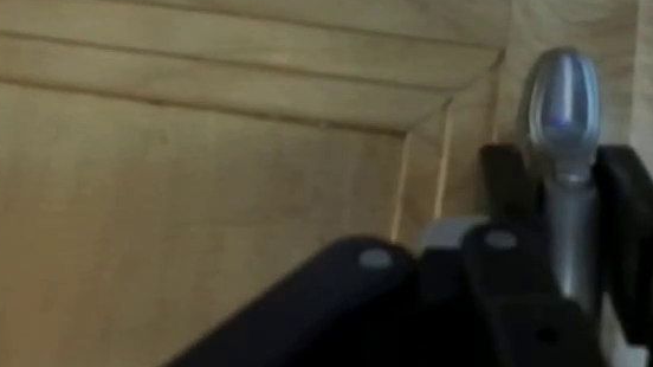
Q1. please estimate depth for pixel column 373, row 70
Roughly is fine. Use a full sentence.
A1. The camera's distance to pixel column 373, row 70 comes out to 18 cm.

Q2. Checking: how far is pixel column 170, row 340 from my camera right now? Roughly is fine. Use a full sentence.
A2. Pixel column 170, row 340 lies at roughly 18 cm from the camera.

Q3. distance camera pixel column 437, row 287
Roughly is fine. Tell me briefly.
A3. Pixel column 437, row 287 is at a depth of 12 cm.

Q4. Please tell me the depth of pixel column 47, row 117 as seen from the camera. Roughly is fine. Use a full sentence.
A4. In camera coordinates, pixel column 47, row 117 has a depth of 19 cm.

